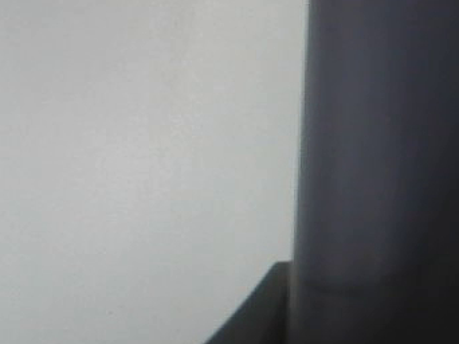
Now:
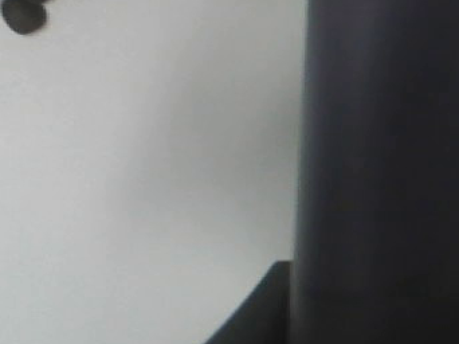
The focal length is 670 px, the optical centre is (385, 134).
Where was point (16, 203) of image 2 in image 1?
out of view
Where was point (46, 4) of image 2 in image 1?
out of view
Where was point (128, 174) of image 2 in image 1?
out of view
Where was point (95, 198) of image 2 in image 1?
out of view
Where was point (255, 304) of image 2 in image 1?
on the gripper
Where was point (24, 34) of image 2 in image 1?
out of view
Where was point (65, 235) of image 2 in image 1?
out of view
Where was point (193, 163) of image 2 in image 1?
out of view
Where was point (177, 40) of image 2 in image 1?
out of view
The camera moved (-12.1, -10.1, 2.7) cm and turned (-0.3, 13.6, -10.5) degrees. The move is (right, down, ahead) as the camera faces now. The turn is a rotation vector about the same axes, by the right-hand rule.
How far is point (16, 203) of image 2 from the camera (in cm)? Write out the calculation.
Match in image 1: out of view, so can't triangulate
Estimated depth ≈ 18.4 cm
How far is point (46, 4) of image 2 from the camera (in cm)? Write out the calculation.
Match in image 1: out of view, so can't triangulate
Estimated depth ≈ 17.1 cm
